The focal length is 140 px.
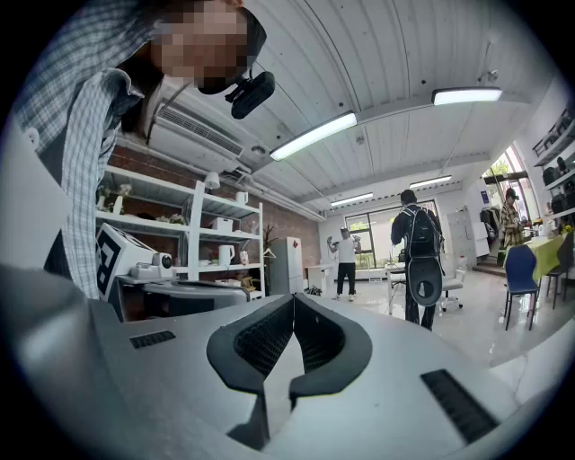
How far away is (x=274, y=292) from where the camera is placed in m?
2.759

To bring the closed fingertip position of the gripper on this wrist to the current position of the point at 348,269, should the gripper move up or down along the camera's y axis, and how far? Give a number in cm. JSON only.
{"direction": "down", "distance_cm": 86.9}

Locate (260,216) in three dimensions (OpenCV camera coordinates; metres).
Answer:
(-0.497, -0.215, 2.136)

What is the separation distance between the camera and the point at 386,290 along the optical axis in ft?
9.594

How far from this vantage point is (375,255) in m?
4.572

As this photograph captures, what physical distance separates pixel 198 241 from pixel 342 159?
2.793 meters

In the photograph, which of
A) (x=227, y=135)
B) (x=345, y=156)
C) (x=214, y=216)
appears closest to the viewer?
(x=227, y=135)

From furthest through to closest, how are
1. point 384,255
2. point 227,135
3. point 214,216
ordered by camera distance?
point 384,255 → point 214,216 → point 227,135

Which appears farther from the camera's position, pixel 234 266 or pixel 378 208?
pixel 378 208

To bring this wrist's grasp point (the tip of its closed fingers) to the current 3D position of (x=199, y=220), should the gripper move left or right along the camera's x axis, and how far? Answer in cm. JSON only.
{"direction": "left", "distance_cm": 102.6}

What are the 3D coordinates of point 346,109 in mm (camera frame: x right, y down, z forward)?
(719, -1599, 1384)

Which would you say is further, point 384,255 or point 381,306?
point 384,255

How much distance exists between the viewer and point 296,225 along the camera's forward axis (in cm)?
422.7

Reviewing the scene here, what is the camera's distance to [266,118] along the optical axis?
153.6 centimetres

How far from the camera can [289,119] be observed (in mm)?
1592

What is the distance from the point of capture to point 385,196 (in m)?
4.163

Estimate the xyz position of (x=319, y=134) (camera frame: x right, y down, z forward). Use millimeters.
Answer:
(331, -1156, 1439)

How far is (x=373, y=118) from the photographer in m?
1.271

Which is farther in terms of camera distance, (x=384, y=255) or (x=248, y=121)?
(x=384, y=255)

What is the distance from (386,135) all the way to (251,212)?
103.33 inches

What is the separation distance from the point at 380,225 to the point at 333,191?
260.3 centimetres

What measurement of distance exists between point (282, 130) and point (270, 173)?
1146 millimetres

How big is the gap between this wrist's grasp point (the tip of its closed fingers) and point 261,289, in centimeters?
203.6

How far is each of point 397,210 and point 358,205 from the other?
60.21 inches

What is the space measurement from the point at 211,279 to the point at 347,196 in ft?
14.043

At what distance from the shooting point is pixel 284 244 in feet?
9.060

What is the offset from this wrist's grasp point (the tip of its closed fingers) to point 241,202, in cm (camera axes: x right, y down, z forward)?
(-75.6, -45.8, 184.5)
